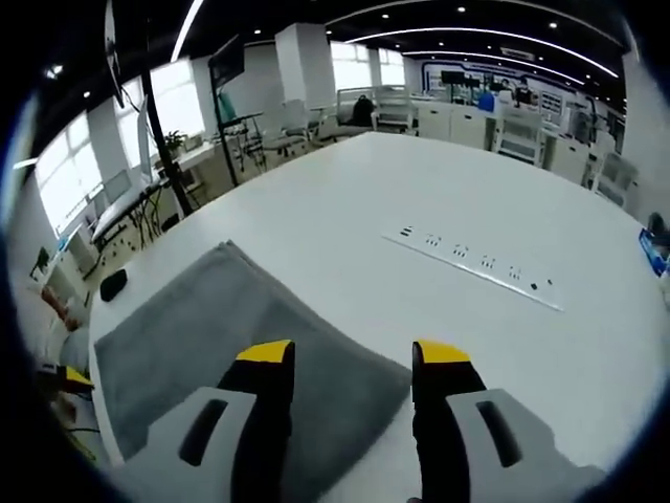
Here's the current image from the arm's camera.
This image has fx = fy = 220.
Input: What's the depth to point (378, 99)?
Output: It's roughly 90.1 in from the lens.
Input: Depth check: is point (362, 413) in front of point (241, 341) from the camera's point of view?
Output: Yes
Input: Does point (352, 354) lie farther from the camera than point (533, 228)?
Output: No
